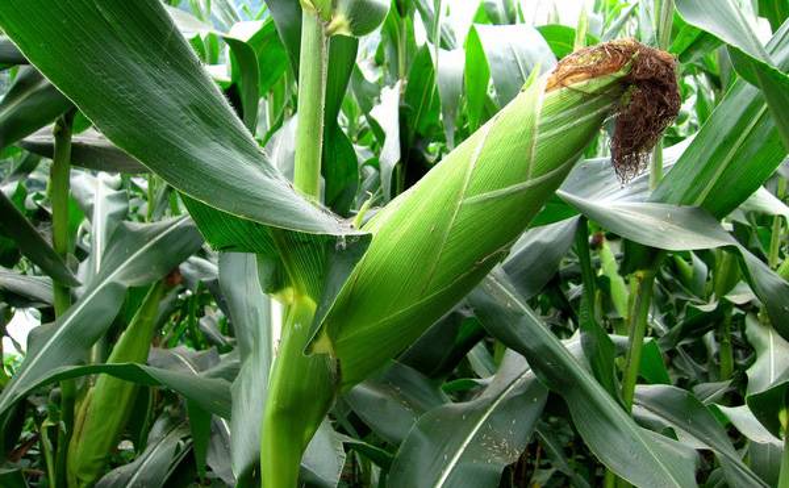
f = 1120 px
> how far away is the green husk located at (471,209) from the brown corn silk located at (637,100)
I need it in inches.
5.0 inches
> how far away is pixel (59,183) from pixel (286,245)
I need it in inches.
15.8 inches
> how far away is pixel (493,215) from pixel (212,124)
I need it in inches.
6.7 inches
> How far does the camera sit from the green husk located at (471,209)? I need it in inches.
25.6 inches
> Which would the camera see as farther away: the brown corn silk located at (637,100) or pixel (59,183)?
pixel (59,183)
